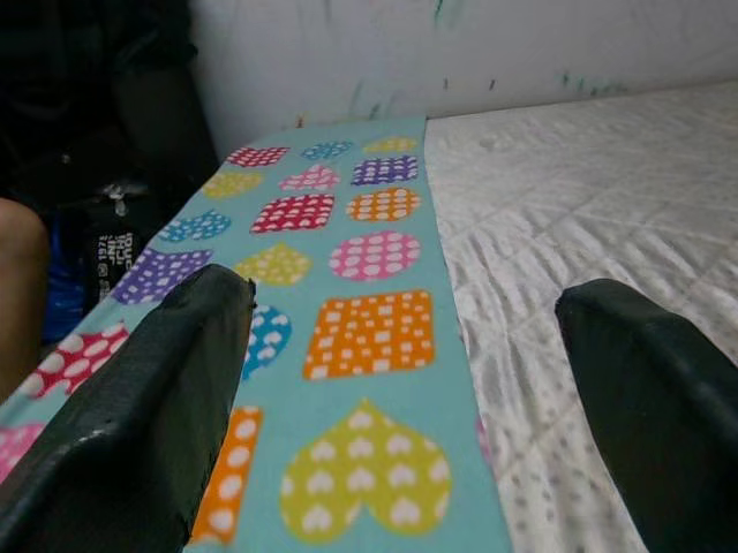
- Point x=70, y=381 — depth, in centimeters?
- Roughly 51.9 centimeters
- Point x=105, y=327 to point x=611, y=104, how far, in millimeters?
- Roughly 1198 millimeters
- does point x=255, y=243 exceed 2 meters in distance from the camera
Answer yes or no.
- No
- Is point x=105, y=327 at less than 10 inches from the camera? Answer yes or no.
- No
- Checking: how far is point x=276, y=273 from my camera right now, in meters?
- Roughly 0.662 meters
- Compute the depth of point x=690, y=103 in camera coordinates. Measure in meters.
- Roughly 1.078 meters
